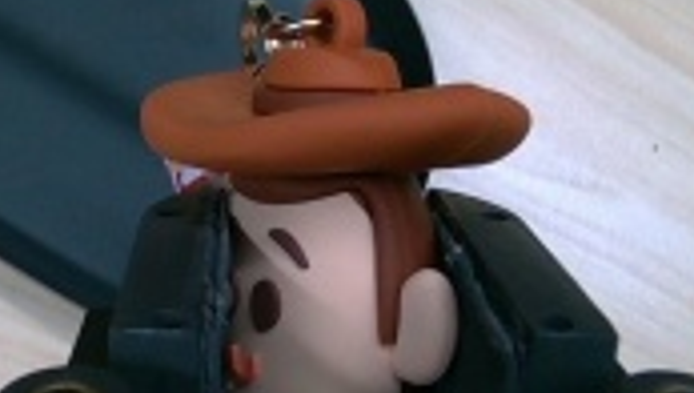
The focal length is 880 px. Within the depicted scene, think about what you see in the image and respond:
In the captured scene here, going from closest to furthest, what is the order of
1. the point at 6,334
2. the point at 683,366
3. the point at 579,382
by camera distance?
1. the point at 579,382
2. the point at 6,334
3. the point at 683,366

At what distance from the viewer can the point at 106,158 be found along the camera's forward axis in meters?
0.298

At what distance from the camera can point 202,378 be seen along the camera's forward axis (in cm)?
7.7

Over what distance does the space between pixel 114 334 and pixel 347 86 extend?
0.116 feet

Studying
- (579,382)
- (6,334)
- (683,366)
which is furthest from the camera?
(683,366)

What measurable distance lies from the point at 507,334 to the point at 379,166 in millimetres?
21

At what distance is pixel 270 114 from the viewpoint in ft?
0.300

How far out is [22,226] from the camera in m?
0.290

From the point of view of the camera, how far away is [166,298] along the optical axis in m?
0.079

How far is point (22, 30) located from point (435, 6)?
0.149 meters

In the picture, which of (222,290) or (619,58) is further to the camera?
(619,58)

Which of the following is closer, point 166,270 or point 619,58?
point 166,270

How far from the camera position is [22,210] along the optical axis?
291 mm

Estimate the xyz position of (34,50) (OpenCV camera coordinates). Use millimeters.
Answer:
(-110, -51, 298)

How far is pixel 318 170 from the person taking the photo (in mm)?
88

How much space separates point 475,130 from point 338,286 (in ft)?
0.068

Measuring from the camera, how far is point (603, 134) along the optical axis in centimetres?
33.2

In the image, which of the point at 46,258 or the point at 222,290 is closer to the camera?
the point at 222,290

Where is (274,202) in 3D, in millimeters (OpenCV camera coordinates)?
(-8, 1, 93)

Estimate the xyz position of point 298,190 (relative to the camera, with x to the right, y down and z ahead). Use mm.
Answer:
(-5, -1, 92)

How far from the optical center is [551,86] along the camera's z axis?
0.331 meters

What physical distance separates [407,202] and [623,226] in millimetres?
255

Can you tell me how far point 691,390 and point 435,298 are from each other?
0.025 metres
